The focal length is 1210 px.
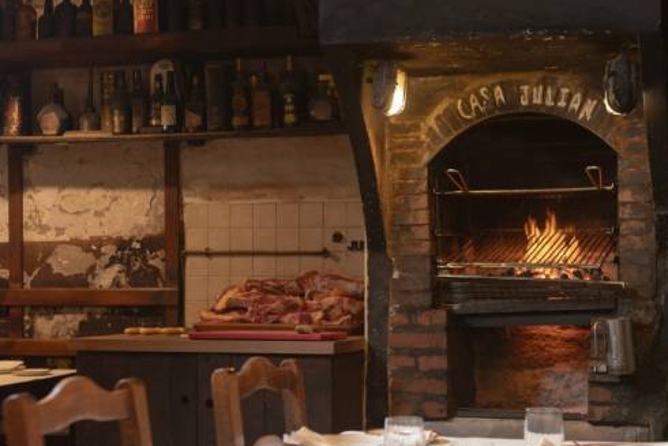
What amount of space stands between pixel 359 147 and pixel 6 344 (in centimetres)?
254

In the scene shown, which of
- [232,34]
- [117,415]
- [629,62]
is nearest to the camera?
[117,415]

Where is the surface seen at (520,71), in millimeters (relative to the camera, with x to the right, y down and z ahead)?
(860, -699, 5618)

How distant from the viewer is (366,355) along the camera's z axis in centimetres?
588

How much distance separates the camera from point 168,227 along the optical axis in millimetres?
6729

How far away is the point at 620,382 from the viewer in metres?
5.37

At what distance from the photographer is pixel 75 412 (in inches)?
106

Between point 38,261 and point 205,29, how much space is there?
1.68 m

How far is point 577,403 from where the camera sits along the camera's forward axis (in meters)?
5.81

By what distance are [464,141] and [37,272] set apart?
2643 mm

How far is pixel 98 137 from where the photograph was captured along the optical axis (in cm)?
667

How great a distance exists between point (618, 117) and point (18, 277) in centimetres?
355

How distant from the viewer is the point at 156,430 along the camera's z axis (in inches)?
229

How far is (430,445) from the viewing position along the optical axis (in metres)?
3.43

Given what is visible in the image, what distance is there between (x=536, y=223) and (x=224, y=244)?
1760 mm

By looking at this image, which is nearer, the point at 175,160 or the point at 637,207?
the point at 637,207

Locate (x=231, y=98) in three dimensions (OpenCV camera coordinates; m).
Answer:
(-0.55, -0.67, 6.55)

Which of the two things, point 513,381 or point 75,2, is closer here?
point 513,381

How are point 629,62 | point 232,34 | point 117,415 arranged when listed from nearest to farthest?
point 117,415 → point 629,62 → point 232,34

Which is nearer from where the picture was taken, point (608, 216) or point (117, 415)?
point (117, 415)

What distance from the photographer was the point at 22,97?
272 inches

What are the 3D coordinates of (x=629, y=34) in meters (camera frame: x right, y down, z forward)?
(1.18, -0.75, 4.87)

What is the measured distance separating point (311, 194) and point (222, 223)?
1.73 feet
